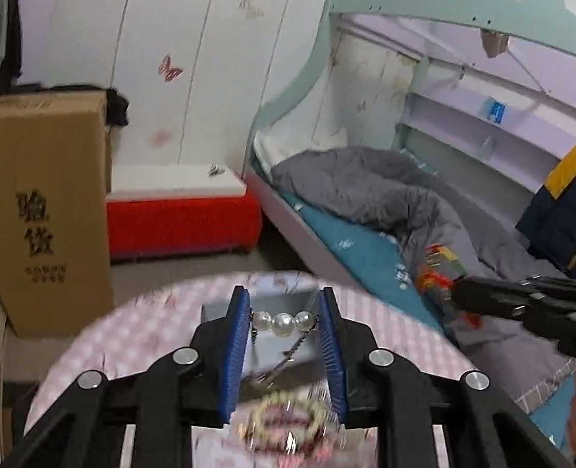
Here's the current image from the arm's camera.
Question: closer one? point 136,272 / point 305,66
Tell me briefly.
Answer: Of the two, point 136,272 and point 305,66, the one nearest the camera is point 136,272.

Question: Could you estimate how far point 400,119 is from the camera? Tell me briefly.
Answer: From where the picture was taken, point 400,119 is about 213 centimeters away.

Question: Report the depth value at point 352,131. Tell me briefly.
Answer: Point 352,131 has a depth from the camera of 199 centimeters.

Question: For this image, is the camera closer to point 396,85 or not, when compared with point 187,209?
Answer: Nope

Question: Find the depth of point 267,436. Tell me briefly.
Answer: The range from the camera to point 267,436 is 27 centimeters.

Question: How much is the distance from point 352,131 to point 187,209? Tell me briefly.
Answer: The distance of point 352,131 from point 187,209 is about 120 centimeters.

